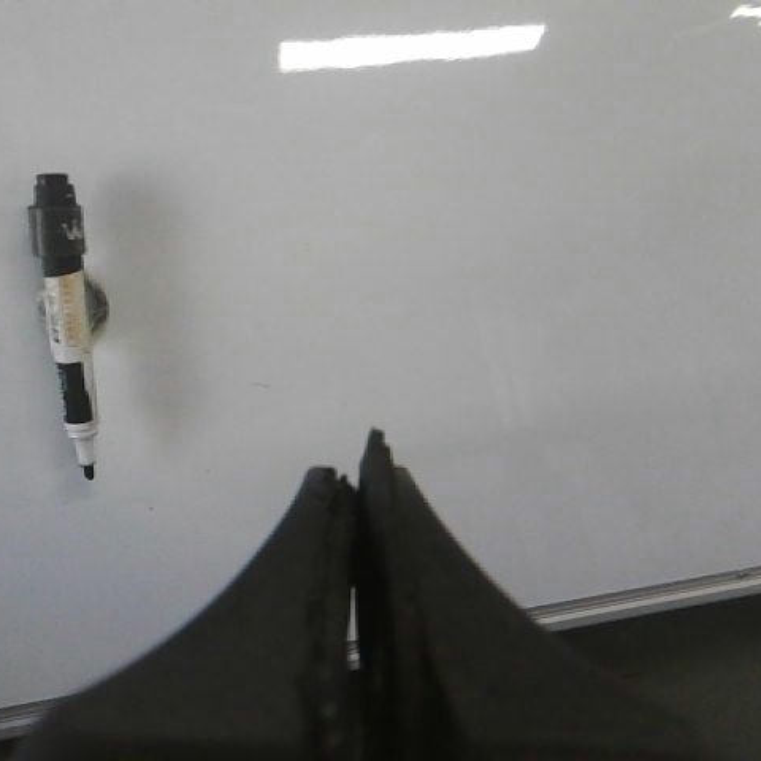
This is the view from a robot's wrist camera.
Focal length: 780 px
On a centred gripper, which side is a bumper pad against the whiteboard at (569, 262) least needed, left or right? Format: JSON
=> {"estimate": "left"}
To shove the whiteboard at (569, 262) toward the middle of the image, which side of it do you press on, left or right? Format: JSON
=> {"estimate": "right"}
